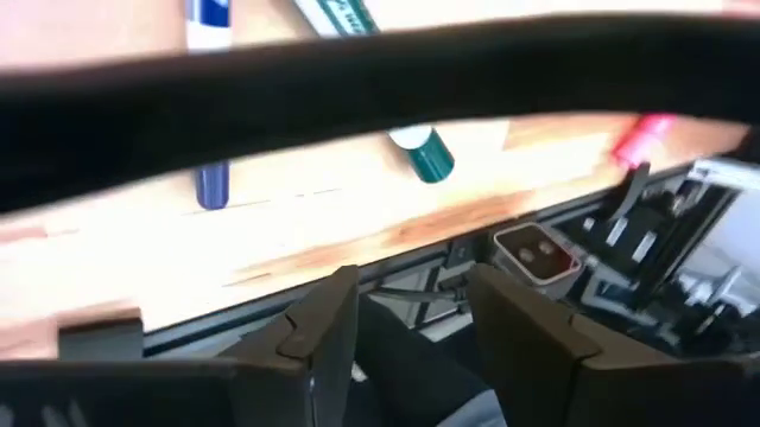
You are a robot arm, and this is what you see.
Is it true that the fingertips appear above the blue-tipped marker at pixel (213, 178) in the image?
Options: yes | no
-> no
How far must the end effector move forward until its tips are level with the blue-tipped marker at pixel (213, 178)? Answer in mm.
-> 23 mm
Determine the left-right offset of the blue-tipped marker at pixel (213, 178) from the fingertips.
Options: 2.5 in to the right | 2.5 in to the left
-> 2.5 in to the left
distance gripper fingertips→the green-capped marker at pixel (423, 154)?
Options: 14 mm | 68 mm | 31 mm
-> 68 mm
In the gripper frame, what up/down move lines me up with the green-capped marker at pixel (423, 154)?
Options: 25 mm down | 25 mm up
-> 25 mm up
